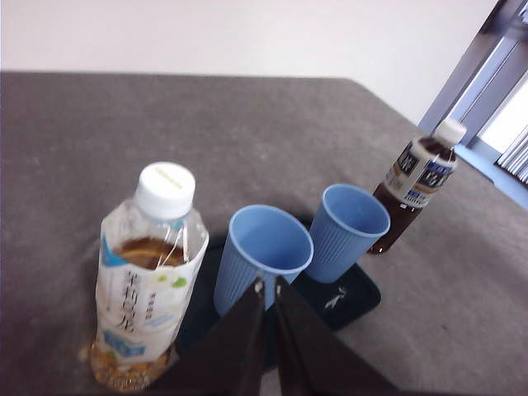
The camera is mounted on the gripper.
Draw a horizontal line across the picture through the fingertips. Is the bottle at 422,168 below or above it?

above

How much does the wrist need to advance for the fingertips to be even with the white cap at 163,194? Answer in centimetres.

8.5

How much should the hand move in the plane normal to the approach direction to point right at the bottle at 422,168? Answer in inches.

7.2 right / 2.1 down

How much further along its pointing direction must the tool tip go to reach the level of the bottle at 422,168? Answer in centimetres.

33.1

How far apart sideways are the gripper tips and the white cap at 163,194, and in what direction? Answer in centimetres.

5.8 left

